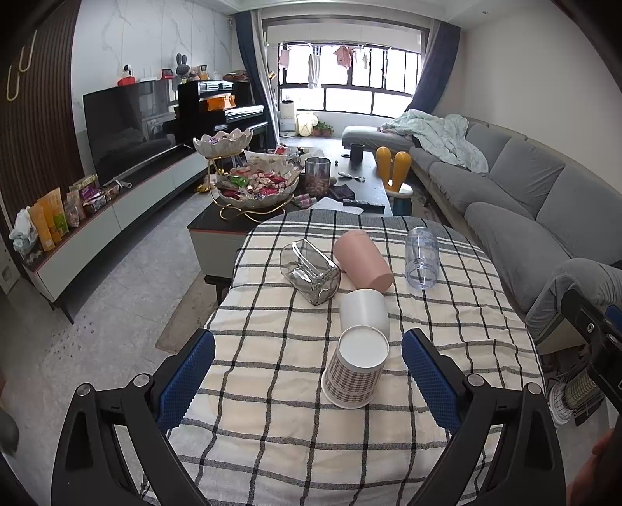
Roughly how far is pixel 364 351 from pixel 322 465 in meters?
0.143

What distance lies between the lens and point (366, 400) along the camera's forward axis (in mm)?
251

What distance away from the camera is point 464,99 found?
2.178m

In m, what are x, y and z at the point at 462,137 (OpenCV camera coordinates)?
(1.606, -1.322, 1.862)

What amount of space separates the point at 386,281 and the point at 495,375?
0.819 ft

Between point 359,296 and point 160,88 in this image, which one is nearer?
point 359,296

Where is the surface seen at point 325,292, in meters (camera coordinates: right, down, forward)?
(0.027, 0.043, 0.363)

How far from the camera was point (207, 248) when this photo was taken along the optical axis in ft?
2.535

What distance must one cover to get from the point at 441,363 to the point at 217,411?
26.9cm

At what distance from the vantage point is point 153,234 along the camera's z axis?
1469mm

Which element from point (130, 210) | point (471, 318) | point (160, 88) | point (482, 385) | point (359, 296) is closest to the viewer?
point (482, 385)

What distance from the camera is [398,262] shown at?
0.465 meters

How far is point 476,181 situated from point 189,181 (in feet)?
7.459

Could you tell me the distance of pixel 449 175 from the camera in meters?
1.319

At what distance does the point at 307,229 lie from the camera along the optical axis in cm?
55.1

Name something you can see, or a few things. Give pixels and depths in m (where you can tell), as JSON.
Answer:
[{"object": "square glass cup", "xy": [311, 273]}, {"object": "dark coffee table", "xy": [350, 183]}, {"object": "white cup", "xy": [364, 311], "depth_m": 0.299}, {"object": "snack bowl", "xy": [257, 189], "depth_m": 0.735}, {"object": "checked tablecloth", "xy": [272, 343], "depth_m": 0.322}, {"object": "pink cup", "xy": [362, 261], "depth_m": 0.381}]

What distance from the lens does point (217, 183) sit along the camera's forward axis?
726 millimetres

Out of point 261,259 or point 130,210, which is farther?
point 130,210
